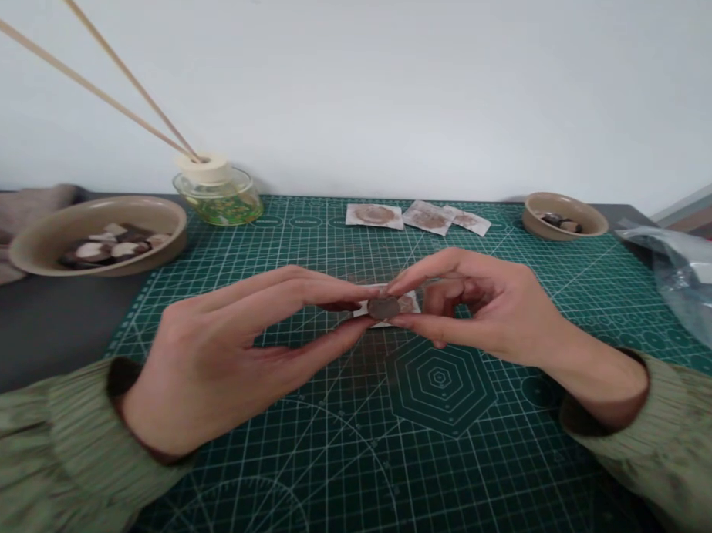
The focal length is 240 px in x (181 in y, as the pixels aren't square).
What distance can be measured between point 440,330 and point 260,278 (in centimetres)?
11.2

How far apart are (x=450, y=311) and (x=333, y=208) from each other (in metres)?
0.231

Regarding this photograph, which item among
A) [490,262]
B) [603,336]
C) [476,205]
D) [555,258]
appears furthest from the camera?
[476,205]

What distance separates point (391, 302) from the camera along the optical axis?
0.494 ft

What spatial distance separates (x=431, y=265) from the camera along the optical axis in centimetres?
14.2

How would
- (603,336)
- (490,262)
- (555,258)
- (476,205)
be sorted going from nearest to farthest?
(490,262)
(603,336)
(555,258)
(476,205)

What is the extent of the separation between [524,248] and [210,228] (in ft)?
1.272

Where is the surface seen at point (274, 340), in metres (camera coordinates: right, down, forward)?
(-0.066, 0.082, 0.211)

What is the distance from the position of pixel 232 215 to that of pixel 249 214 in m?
0.016

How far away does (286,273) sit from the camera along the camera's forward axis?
13.9cm

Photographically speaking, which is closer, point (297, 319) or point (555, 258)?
point (297, 319)

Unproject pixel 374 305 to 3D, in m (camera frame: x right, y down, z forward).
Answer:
(0.013, 0.033, 0.151)

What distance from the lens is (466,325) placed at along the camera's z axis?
5.61 inches

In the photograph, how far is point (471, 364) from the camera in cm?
19.8

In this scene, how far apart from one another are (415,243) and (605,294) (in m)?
0.241

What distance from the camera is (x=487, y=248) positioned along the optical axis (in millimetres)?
293

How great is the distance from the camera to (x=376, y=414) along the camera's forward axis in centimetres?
17.6

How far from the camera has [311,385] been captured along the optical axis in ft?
0.620

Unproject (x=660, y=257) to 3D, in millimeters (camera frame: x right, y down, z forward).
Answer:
(433, -17, 288)

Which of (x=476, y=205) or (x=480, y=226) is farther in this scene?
(x=476, y=205)

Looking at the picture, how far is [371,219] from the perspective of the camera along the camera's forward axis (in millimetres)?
303

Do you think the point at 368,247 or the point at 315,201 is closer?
the point at 368,247

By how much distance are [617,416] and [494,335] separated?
113 mm
